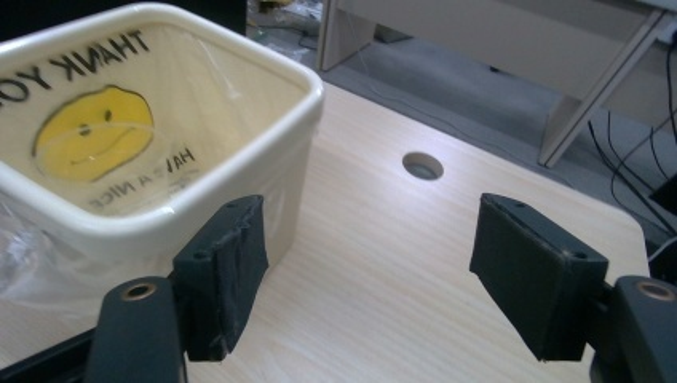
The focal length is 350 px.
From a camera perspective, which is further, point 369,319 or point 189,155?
point 189,155

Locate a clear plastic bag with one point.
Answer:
(88,150)

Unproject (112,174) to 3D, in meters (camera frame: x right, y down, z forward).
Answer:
(-0.177, -0.013, 0.272)

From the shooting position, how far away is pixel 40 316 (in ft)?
0.766

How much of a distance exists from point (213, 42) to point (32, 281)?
175 mm

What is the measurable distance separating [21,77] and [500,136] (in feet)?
5.647

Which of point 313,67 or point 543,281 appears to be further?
point 313,67

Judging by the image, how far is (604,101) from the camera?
1.313 meters

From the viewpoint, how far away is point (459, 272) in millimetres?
311

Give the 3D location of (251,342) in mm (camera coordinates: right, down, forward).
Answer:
(-61, 106, 244)

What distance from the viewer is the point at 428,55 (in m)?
2.106

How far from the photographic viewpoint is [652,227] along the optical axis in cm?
136.4

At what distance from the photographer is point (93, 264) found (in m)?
0.136

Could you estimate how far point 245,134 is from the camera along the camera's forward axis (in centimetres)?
27.8

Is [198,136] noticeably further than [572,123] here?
No

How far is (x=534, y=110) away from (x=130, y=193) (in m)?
2.022

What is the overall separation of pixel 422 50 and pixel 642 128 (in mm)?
1276

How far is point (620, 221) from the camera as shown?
1.294 ft
